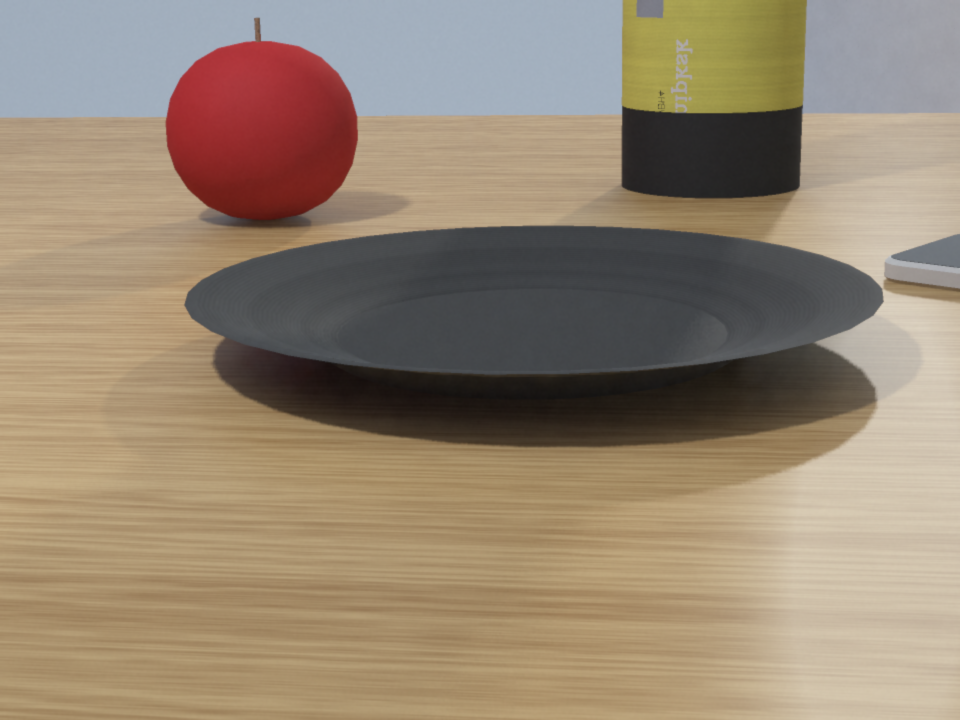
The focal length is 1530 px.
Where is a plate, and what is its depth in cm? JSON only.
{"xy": [534, 307], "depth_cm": 48.9}
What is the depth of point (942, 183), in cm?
75.7
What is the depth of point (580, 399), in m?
0.40
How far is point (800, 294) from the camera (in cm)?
46.1
